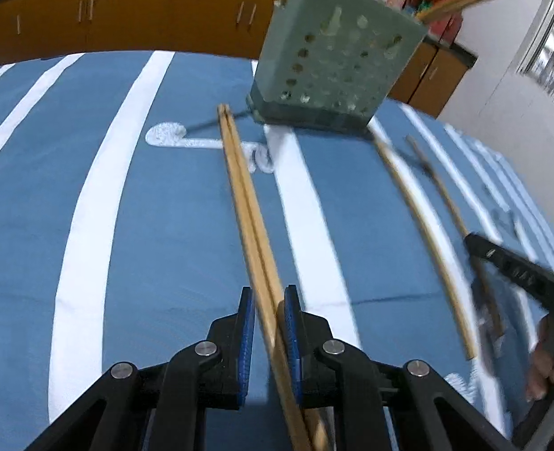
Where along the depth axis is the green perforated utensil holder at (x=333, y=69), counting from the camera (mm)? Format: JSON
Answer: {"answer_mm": 203}
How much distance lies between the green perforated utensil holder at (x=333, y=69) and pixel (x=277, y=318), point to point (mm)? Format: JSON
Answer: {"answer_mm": 197}
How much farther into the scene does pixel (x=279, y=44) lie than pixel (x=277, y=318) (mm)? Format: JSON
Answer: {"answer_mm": 52}
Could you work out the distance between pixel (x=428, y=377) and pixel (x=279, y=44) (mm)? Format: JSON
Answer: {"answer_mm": 222}
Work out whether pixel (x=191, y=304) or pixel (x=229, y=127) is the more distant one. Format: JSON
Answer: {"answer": "pixel (x=229, y=127)"}
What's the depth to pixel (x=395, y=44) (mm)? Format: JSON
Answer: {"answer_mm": 187}
